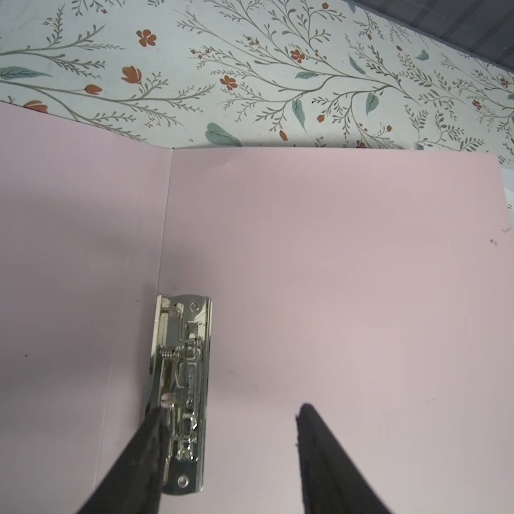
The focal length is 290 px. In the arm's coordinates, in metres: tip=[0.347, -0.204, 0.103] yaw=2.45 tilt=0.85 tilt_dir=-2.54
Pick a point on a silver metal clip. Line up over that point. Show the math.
Silver metal clip: at (180, 345)
Where the gripper would land: (189, 400)
Offset right in the image ~ -0.006 m
Offset up in the image ~ 0.028 m
Image right, in the arm's axes = (cos(yaw), sin(yaw)) = (cos(2.45), sin(2.45)) = (-0.770, 0.638)
Image up, in the arm's axes = (-sin(yaw), cos(yaw)) = (-0.638, -0.770)
Move = offset right * image right + offset up * image up = -0.006 * (-0.770, 0.638) + 0.028 * (-0.638, -0.770) = (-0.013, -0.025) m
Goal = tip + move = (0.347, -0.204) + (-0.013, -0.025) = (0.334, -0.229) m
Distance to move = sqrt((-0.013)**2 + (-0.025)**2) = 0.028 m
Lined up before moving (within 0.02 m)? 0.028 >= 0.02, so no
